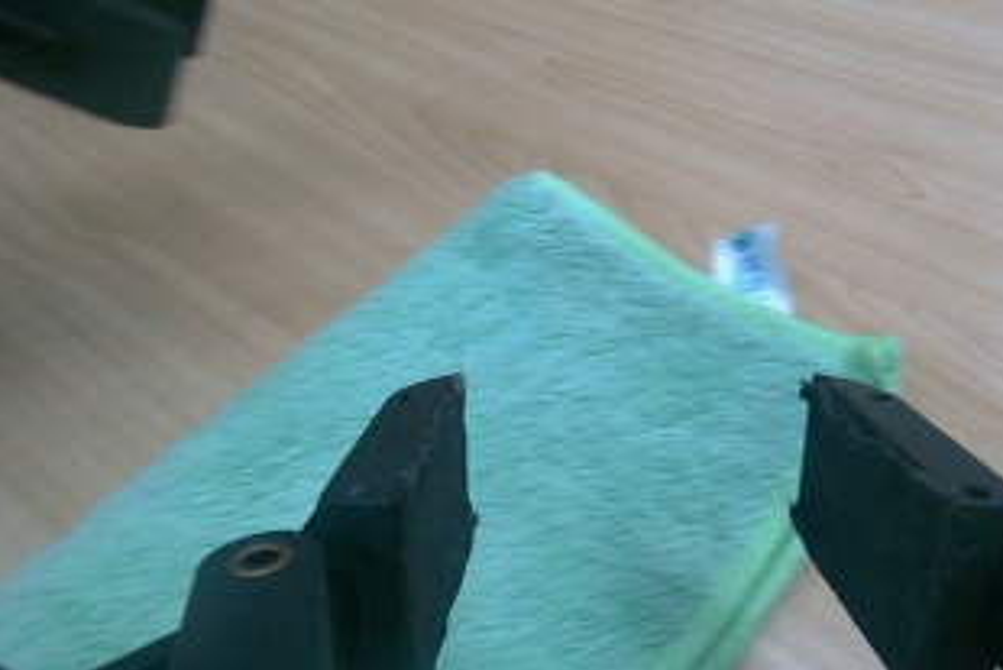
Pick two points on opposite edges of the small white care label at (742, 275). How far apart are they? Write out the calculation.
True span: about 1.7 cm
Opposite edges: (721, 280), (781, 267)
Apparent span = sqrt((781 - 721)^2 + (280 - 267)^2) = 61 px
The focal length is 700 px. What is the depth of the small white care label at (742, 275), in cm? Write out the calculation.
Depth = focal length * true span / apparent span = 700 * 1.7 / 61 = 19.5 cm
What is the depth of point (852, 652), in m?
0.138
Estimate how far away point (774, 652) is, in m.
0.139
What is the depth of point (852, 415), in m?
0.087
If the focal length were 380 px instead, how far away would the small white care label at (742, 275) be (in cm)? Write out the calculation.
Depth = focal length * true span / apparent span = 380 * 1.7 / 61 = 10.6 cm
